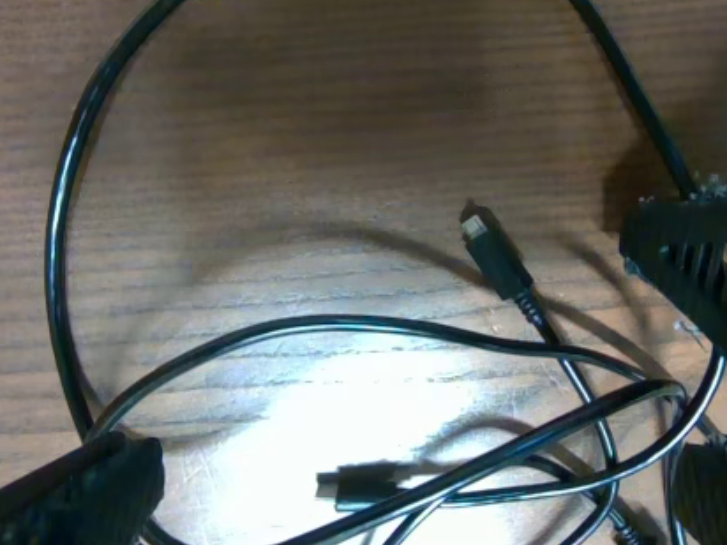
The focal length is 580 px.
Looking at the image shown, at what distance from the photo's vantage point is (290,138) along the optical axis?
0.543 feet

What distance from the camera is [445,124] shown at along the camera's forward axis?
0.547 ft

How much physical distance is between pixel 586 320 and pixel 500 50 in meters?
0.088

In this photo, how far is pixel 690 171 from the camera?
0.561ft

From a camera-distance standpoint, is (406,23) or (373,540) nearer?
(406,23)

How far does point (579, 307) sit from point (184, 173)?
0.125m

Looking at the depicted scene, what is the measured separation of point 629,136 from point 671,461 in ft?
0.364

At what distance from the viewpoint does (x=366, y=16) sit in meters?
0.161

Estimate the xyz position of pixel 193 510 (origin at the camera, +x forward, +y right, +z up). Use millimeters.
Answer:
(182, -52, -73)

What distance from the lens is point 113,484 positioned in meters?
0.090

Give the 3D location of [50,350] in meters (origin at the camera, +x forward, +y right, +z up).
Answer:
(0.173, -0.089, -0.022)

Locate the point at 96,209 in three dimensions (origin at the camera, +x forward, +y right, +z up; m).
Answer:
(0.167, -0.074, 0.018)

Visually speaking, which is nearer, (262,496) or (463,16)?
(463,16)

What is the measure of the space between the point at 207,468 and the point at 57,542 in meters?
0.106

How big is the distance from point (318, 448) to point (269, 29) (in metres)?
0.125

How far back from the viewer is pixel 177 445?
7.04 inches

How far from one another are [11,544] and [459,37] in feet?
0.499

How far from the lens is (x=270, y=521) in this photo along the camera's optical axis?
0.184 metres

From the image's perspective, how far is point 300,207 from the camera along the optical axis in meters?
0.169

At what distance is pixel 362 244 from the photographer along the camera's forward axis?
0.171 metres
